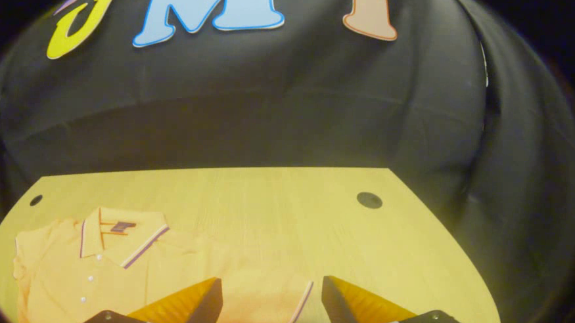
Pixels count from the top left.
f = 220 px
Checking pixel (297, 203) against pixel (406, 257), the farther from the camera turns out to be pixel (297, 203).
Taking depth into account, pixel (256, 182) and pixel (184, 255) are 222 millimeters apart.
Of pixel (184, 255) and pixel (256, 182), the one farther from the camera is pixel (256, 182).
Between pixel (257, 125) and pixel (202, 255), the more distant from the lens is pixel (257, 125).
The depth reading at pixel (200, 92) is 400 millimeters.
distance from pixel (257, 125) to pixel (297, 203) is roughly 214 millimeters
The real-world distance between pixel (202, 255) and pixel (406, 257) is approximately 295 millimeters.
